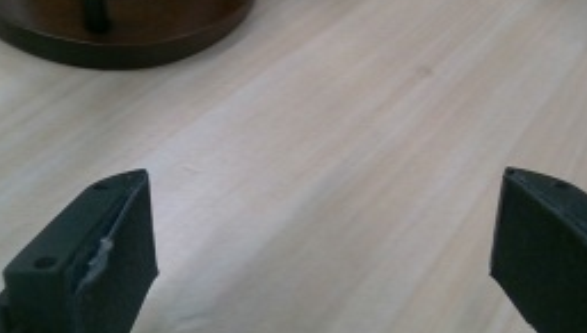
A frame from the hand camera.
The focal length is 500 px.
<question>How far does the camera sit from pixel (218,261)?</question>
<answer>I'd estimate 13.1 cm.</answer>
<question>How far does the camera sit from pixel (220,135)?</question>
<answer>I'd estimate 15.2 cm.</answer>
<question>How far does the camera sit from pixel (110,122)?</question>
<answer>I'd estimate 14.4 cm.</answer>
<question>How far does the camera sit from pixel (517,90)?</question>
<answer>I'd estimate 20.0 cm.</answer>
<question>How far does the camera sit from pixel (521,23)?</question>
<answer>I'd estimate 22.6 cm.</answer>
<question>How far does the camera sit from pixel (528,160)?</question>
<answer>I'd estimate 18.1 cm.</answer>
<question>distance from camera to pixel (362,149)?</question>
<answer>Maybe 16.3 cm.</answer>
